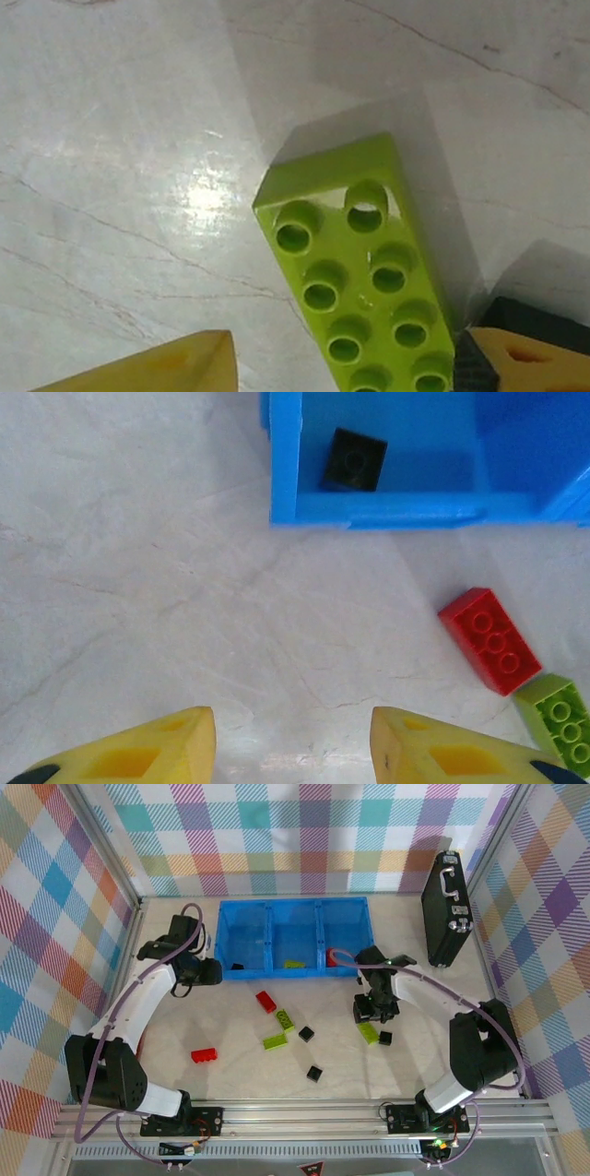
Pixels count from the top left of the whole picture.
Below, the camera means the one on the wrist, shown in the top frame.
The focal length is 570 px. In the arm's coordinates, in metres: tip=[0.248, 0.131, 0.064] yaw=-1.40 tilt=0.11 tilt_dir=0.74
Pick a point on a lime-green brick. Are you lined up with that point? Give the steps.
Lime-green brick: pixel (352, 282)
Going straight down, the gripper lands at: (355, 249)
Error right in the picture ≈ -0.001 m
Error up in the picture ≈ -0.009 m
Picture right, in the arm's axes = (cos(yaw), sin(yaw)) = (cos(-1.40), sin(-1.40)) = (0.170, -0.985)
Picture up, in the arm's axes = (-sin(yaw), cos(yaw)) = (0.985, 0.170)
Move = error right × picture right + error up × picture up = -0.001 × (0.170, -0.985) + (-0.009) × (0.985, 0.170) = (-0.009, -0.001) m
Goal = tip + move = (0.248, 0.131) + (-0.009, -0.001) = (0.239, 0.130) m
Length of the move = √((-0.009)² + (-0.001)²) = 0.009 m
Lined up (within 0.02 m)? 0.009 < 0.02, so yes
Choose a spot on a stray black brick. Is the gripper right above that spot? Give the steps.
Stray black brick: pixel (542, 321)
Going straight down, the gripper lands at: (355, 249)
Error right in the picture ≈ 0.046 m
Error up in the picture ≈ -0.026 m
Picture right, in the arm's axes = (cos(yaw), sin(yaw)) = (cos(-1.40), sin(-1.40)) = (0.170, -0.985)
Picture up, in the arm's axes = (-sin(yaw), cos(yaw)) = (0.985, 0.170)
Move = error right × picture right + error up × picture up = 0.046 × (0.170, -0.985) + (-0.026) × (0.985, 0.170) = (-0.018, -0.050) m
Goal = tip + move = (0.248, 0.131) + (-0.018, -0.050) = (0.230, 0.081) m
Length of the move = √((-0.018)² + (-0.050)²) = 0.053 m
Lined up (within 0.02 m)? 0.053 ≥ 0.02, so no
